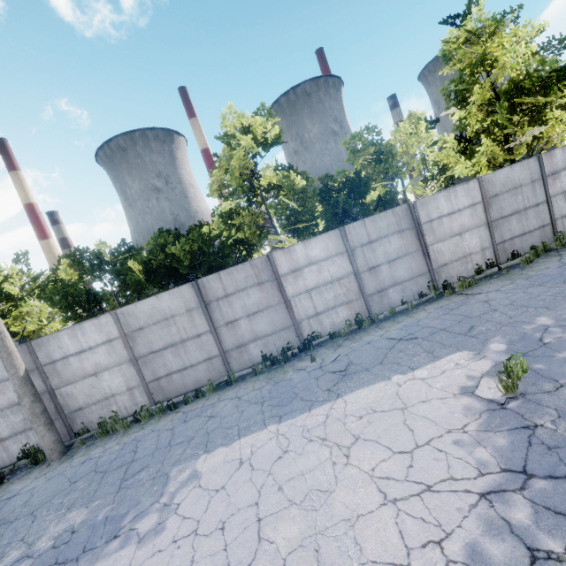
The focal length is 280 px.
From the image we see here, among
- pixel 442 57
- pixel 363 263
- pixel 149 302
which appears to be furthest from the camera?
pixel 442 57

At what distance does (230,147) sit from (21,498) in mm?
13193

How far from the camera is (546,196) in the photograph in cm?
1164

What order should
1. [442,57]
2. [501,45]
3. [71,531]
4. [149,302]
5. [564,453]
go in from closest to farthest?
[564,453] < [71,531] < [149,302] < [501,45] < [442,57]

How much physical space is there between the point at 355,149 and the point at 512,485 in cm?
1674

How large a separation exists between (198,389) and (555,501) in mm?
8602

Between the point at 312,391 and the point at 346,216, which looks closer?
the point at 312,391

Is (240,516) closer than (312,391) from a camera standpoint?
Yes

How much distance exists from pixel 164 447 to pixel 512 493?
7.16 meters

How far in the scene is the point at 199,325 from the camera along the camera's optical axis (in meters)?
10.2

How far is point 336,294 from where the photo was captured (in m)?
10.9

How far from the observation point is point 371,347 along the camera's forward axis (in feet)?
28.2

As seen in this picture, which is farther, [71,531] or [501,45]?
[501,45]

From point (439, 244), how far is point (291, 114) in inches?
3232

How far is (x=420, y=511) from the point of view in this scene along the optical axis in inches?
140

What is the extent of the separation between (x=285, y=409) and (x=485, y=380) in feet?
14.1

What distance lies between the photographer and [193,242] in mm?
12781

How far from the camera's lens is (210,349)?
405 inches

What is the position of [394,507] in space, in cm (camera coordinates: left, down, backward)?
(-147, 295, -372)

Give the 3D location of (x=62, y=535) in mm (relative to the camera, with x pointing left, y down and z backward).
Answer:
(4246, 4858, -5445)

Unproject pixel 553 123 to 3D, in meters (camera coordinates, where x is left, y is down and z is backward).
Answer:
(-17.29, -10.21, -18.11)

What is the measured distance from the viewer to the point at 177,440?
7.34 m

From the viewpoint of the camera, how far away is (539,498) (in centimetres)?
324
